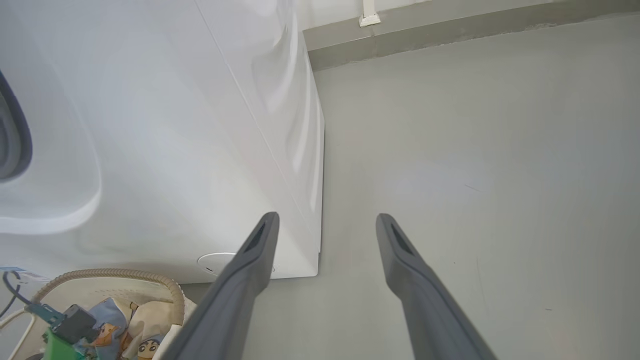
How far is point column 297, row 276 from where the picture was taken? 33.2 cm
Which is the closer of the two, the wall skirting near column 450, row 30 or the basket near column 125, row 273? The basket
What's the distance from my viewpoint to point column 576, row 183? 33.6 cm
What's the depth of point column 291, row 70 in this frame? 31.4 cm
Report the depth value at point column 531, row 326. 25.4 cm
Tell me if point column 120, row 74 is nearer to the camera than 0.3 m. Yes
